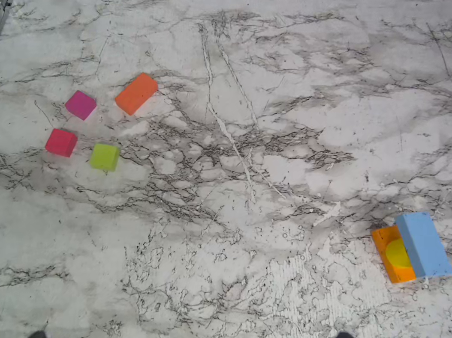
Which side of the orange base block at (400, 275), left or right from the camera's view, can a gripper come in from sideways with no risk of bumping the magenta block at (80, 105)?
right
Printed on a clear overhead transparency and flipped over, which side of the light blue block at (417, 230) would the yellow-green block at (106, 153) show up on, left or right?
right
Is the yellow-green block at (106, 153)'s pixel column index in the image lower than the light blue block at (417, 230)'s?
yes
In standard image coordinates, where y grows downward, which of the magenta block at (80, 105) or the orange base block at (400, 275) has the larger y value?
the orange base block
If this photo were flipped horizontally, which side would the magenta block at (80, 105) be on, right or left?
right
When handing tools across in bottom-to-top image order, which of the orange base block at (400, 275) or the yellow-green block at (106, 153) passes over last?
the yellow-green block
